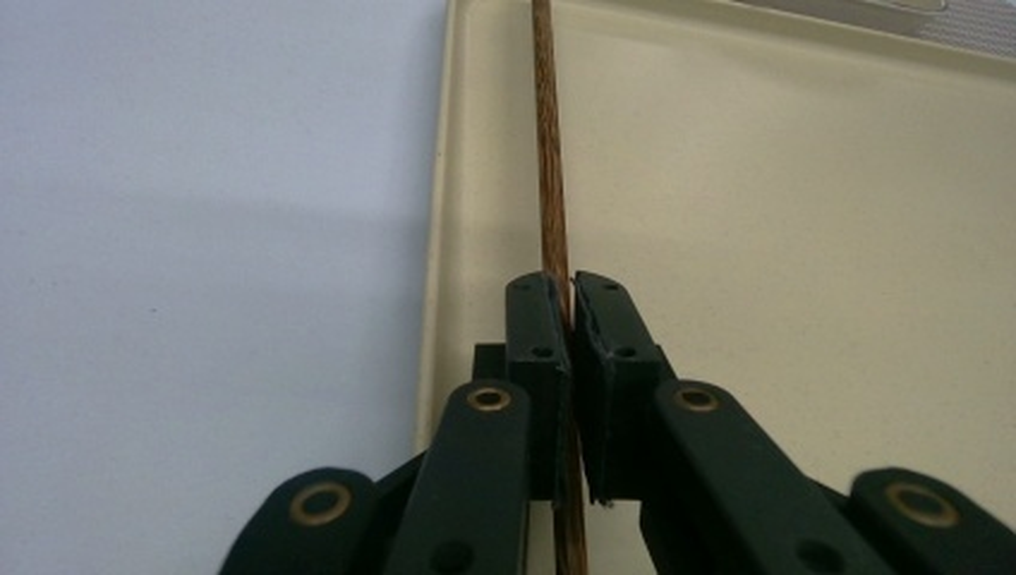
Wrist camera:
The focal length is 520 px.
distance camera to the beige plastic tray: 175 mm
